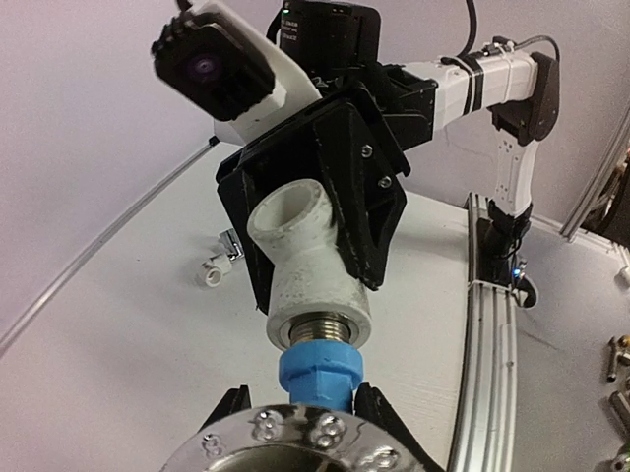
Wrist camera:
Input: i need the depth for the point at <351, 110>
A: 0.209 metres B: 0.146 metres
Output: B: 0.146 metres
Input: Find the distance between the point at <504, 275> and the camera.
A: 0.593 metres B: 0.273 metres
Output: A: 0.593 metres
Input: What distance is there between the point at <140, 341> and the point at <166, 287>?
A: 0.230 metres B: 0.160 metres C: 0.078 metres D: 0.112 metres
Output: D: 0.112 metres
